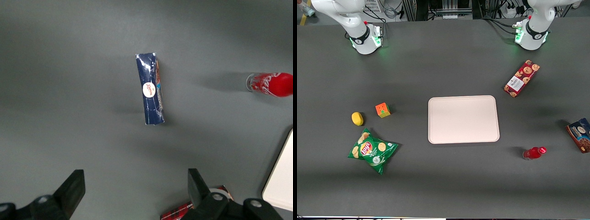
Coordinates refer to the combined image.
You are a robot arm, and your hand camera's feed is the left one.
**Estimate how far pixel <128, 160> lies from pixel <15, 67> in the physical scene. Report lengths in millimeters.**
Just about 410 mm.

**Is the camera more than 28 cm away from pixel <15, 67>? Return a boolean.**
True

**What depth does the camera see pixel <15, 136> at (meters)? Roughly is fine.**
I'd say 0.55 m.

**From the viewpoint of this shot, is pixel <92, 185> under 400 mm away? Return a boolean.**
False

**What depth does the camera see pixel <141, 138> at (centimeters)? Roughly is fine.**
51 cm.

